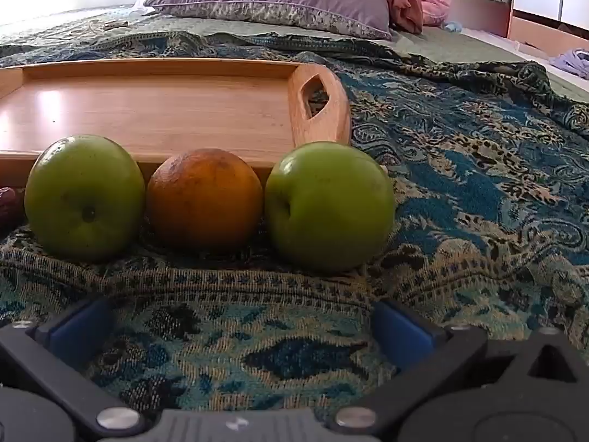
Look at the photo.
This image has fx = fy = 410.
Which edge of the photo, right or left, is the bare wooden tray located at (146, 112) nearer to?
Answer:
left
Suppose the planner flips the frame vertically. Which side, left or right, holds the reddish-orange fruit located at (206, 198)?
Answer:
left
